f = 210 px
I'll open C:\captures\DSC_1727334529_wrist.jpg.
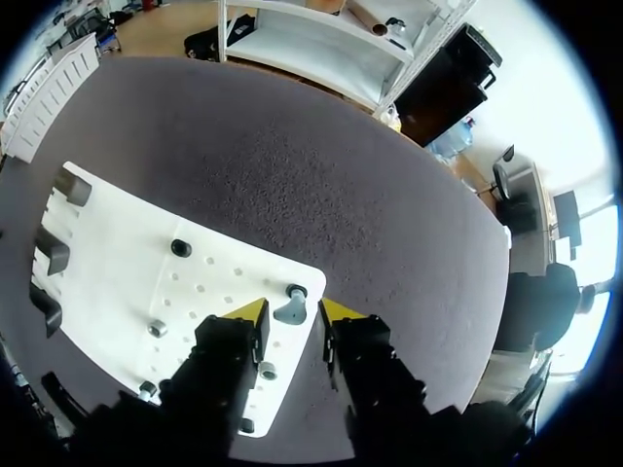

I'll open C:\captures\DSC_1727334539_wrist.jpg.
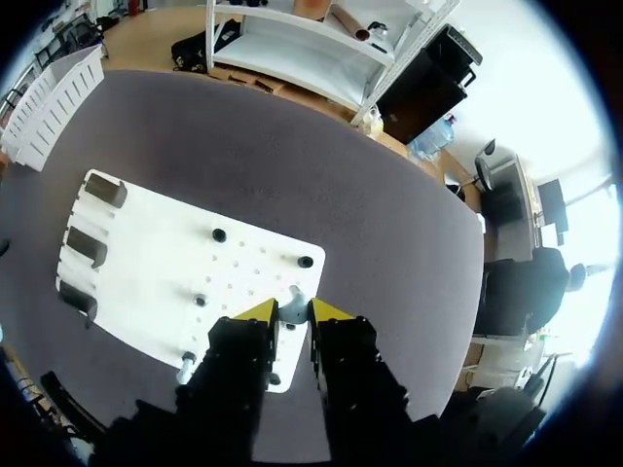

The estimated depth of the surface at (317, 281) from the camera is 7.5 inches.
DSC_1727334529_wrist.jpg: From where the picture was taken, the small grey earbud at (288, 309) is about 4.2 inches away.
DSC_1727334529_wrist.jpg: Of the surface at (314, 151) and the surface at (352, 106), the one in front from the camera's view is the surface at (314, 151).
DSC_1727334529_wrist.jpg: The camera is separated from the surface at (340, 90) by 40.7 inches.
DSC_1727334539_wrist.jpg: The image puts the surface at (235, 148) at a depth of 8.0 inches.
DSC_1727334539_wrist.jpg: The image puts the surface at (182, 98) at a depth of 7.8 inches.
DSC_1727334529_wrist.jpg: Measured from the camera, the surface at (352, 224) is 6.3 inches away.
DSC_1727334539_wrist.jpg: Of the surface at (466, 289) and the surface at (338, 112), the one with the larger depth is the surface at (338, 112).
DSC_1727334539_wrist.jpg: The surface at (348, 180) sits 9.2 inches from the camera.
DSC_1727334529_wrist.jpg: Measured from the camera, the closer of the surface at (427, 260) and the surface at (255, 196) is the surface at (255, 196).
